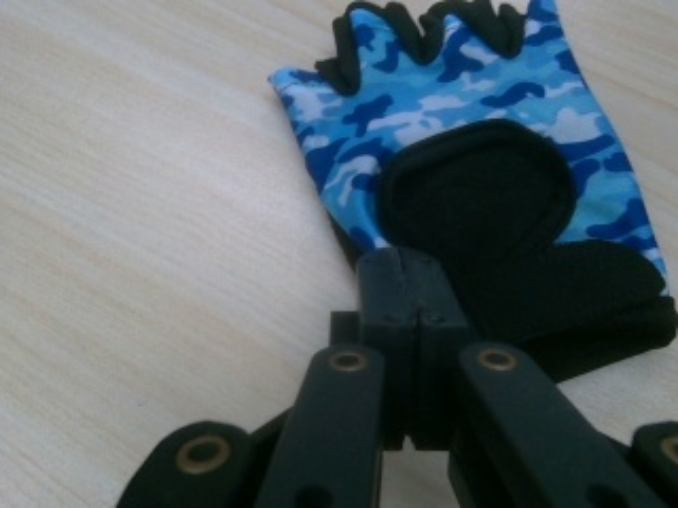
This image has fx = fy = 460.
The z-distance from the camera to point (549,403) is 6 centimetres.
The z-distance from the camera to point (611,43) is 15 centimetres.
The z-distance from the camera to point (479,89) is 14 centimetres.
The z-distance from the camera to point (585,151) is 13 centimetres.
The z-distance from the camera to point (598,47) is 15 centimetres.
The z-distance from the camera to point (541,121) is 14 centimetres.
